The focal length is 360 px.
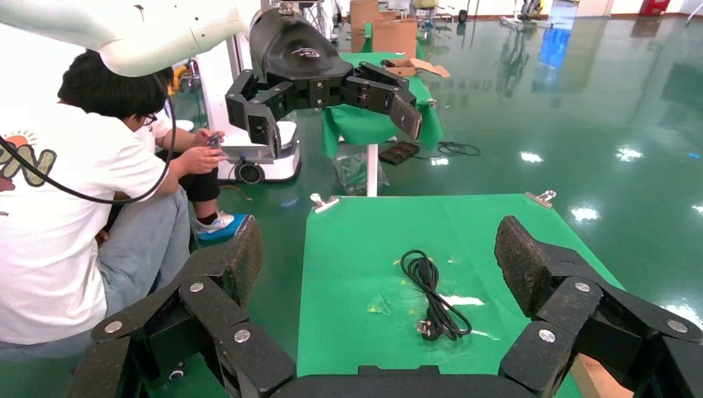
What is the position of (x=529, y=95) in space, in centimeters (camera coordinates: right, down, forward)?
(163.9, -100.3, 335.8)

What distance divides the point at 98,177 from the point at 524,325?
887 mm

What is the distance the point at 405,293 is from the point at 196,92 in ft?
12.514

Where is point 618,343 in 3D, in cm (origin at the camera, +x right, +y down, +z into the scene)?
(6.8, 3.6, 9.2)

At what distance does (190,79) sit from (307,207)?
2724 mm

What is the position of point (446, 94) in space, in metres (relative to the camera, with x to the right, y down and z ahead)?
(0.883, -1.032, 3.444)

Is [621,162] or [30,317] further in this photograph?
[621,162]

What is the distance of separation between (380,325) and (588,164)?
2.315 metres

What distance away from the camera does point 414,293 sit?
0.635m

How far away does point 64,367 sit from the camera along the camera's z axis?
1310 mm

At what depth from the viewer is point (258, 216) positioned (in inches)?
80.69

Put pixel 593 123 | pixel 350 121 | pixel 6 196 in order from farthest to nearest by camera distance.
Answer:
pixel 593 123
pixel 350 121
pixel 6 196

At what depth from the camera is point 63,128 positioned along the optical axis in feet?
2.410

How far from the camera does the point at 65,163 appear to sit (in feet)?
2.397

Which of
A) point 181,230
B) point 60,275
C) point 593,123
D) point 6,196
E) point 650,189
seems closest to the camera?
point 6,196

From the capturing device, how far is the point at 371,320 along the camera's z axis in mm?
590

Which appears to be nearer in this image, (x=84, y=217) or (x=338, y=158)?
(x=84, y=217)

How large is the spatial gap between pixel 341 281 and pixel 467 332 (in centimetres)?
23.2

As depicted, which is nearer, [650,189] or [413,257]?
[413,257]

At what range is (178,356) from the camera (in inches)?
3.81

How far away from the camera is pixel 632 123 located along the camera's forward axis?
2.819 metres

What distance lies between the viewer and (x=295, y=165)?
235.4 centimetres

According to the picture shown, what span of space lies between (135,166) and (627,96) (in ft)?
13.103
